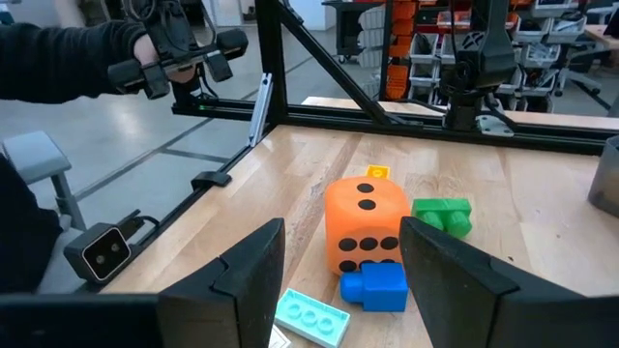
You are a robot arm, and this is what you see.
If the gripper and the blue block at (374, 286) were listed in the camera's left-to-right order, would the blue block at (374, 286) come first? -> no
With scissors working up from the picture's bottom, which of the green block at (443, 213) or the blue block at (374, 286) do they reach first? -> the blue block
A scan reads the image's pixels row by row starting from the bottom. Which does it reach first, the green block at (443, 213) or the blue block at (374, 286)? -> the blue block
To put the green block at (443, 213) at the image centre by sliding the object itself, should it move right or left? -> left
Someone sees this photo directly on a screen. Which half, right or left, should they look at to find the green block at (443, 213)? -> right
